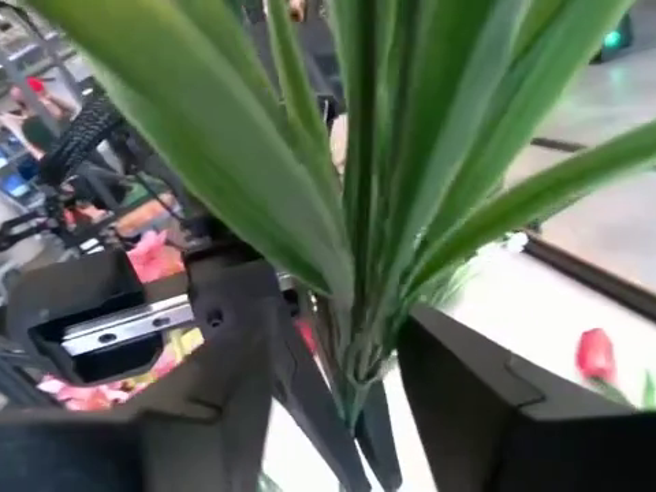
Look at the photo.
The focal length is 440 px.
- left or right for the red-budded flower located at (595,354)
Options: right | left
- right
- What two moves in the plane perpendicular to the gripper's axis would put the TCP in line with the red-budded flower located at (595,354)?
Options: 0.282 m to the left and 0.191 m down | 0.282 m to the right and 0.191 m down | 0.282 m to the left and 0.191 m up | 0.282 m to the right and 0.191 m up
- 0.282 m to the right and 0.191 m down
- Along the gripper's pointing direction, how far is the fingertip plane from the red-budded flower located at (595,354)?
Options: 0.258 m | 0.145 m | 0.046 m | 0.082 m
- 0.258 m
